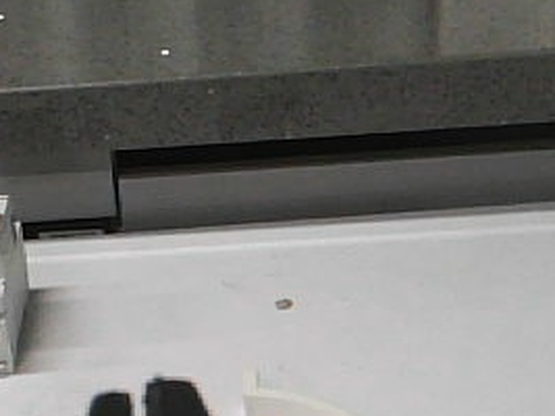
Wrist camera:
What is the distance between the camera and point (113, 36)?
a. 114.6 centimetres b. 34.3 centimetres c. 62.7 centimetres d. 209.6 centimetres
c.
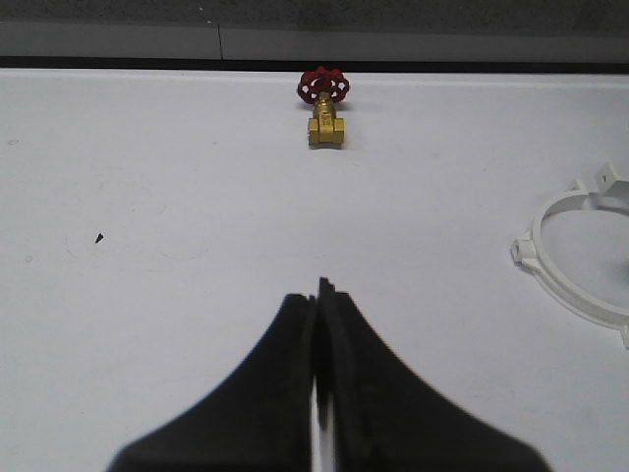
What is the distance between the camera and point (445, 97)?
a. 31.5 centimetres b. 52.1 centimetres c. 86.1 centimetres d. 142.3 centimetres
b.
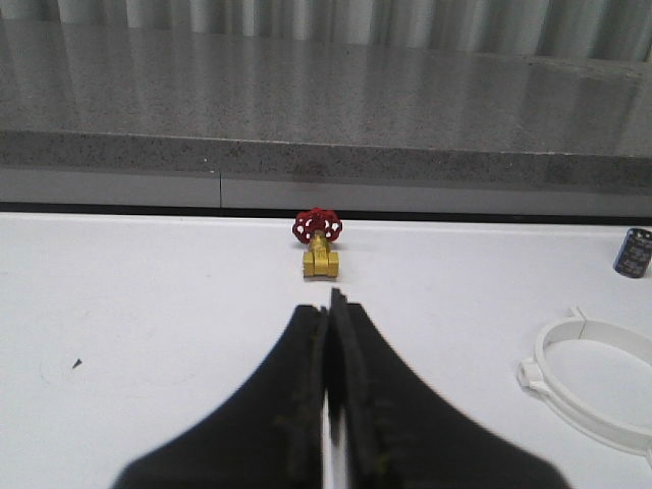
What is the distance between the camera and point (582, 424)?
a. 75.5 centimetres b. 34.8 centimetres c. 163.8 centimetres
b.
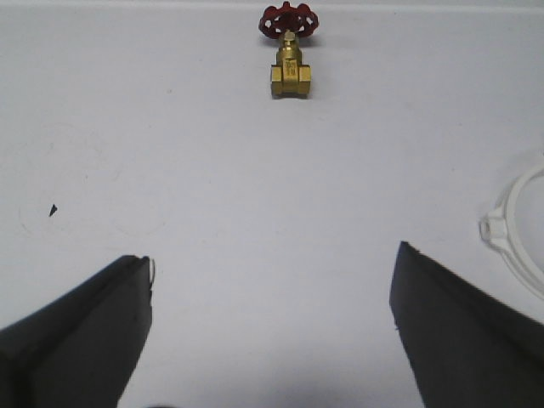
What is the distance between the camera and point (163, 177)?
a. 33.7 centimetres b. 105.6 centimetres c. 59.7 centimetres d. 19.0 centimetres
a.
